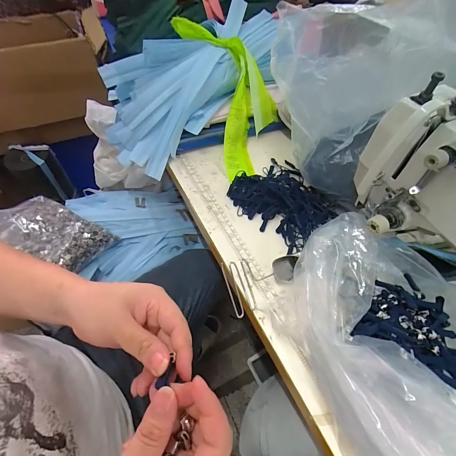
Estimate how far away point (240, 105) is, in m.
0.492
